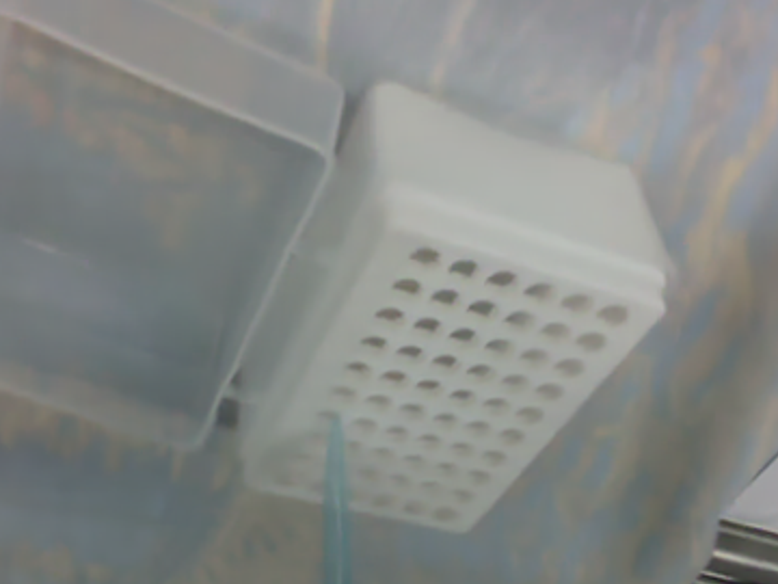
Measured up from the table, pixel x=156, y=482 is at 0 in.
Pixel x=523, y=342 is 2 in above the table.
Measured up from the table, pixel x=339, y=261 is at 2 in.
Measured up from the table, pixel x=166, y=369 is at 0 in.
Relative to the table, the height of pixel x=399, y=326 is 2 in.
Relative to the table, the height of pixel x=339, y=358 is 2 in.
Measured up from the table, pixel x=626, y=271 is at 2 in.
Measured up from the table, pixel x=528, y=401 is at 2 in.
